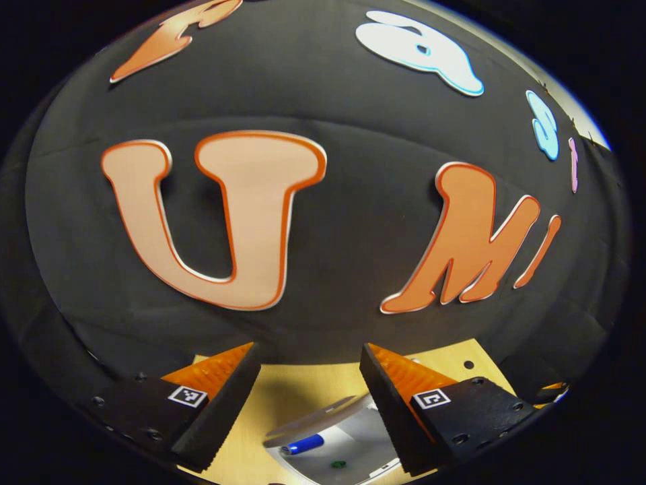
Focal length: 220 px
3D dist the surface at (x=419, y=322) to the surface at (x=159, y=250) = 57 cm
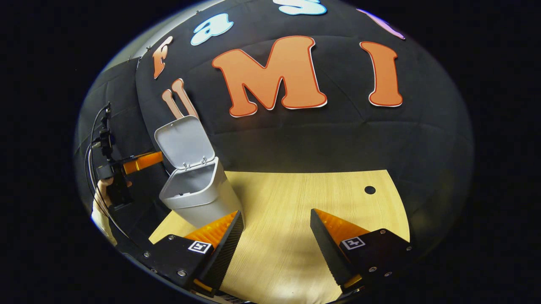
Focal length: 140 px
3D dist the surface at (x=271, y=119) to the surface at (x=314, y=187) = 38 cm
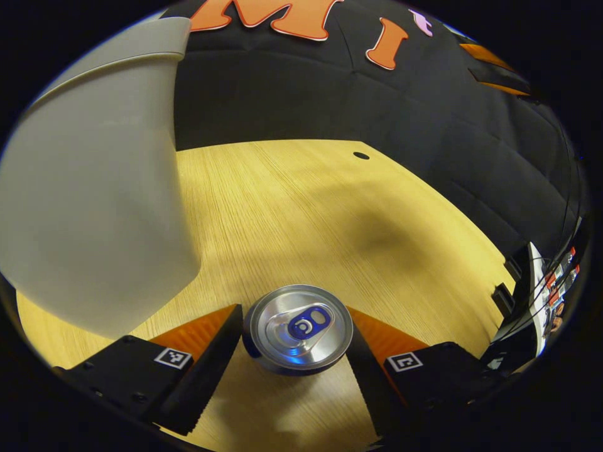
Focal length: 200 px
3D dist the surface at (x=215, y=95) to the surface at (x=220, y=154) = 19 cm
